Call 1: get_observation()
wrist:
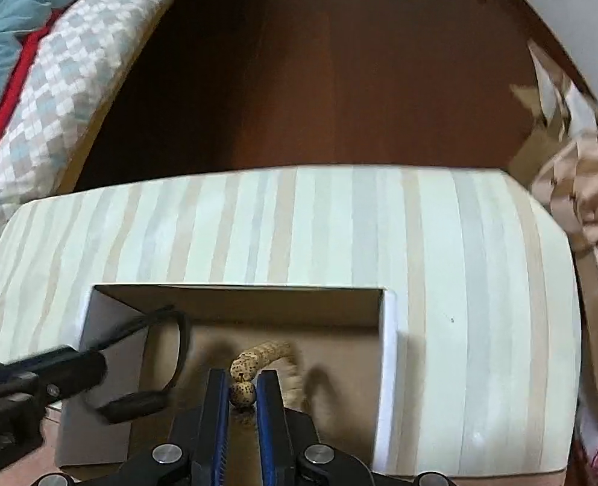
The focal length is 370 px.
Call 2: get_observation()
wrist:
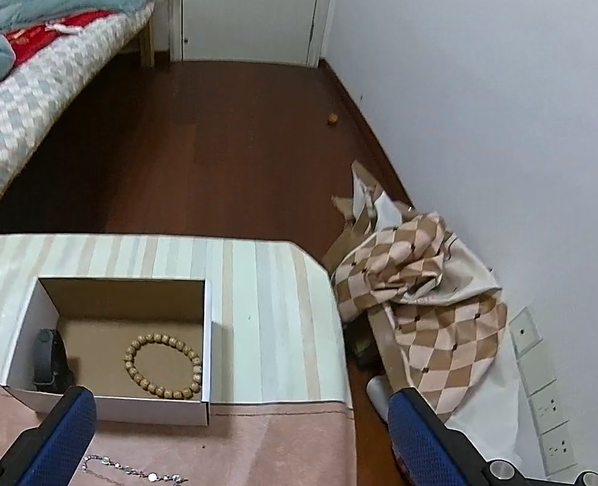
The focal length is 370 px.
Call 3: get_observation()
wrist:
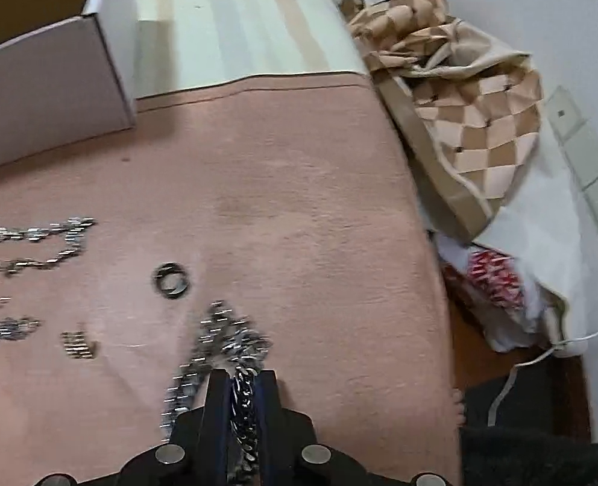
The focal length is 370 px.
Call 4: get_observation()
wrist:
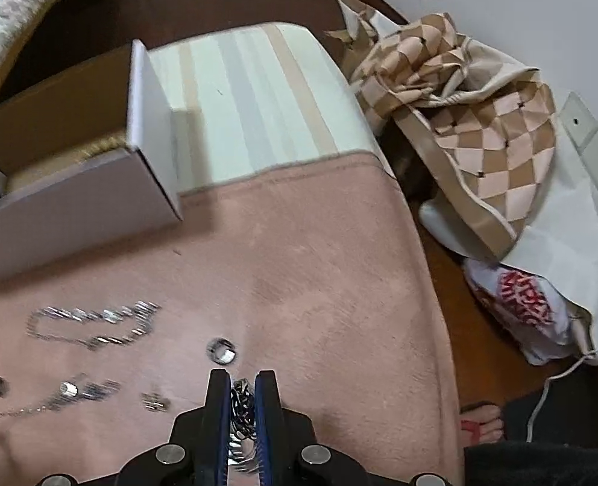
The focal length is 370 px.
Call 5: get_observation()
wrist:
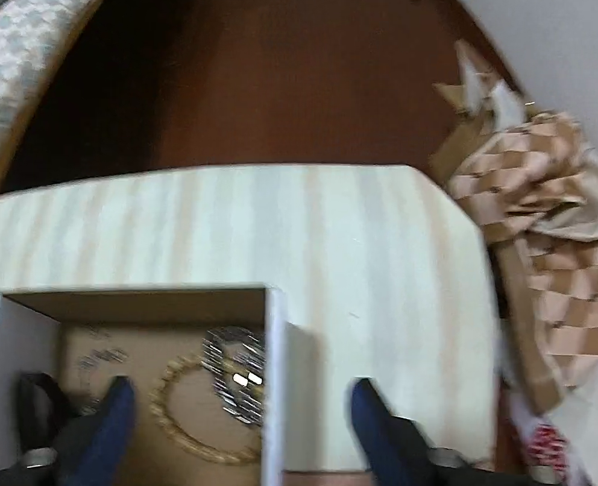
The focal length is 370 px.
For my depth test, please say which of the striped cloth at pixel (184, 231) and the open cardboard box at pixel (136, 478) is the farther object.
striped cloth
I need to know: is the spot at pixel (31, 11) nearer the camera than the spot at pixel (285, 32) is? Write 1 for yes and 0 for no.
1
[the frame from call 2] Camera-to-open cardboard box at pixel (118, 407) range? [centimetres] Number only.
25.5
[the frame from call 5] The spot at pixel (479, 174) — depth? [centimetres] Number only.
54.3
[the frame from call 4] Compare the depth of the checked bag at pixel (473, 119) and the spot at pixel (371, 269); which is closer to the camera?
spot at pixel (371, 269)
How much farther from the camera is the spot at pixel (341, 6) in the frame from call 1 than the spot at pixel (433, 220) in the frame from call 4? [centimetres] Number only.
49.2
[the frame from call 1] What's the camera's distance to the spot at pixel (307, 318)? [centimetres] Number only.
22.1
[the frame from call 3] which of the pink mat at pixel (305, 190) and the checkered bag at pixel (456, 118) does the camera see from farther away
checkered bag
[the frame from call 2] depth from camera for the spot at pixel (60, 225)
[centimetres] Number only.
100.0
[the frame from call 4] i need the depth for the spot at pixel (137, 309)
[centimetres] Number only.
19.9
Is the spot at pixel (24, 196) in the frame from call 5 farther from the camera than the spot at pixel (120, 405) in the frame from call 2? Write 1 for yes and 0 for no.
1
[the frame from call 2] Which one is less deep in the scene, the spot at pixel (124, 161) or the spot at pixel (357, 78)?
spot at pixel (124, 161)
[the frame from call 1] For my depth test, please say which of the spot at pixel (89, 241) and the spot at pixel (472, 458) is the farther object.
spot at pixel (89, 241)
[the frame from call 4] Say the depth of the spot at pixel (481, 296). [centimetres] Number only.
58.7
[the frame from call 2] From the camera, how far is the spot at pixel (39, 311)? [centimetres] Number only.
29.7
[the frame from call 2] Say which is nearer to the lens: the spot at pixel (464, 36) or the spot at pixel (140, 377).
spot at pixel (140, 377)
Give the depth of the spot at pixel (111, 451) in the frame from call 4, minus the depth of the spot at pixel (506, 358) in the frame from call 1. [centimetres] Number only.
-4.3
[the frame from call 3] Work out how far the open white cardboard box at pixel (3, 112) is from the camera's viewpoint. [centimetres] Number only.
12.6
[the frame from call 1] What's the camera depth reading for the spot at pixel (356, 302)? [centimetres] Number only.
19.0
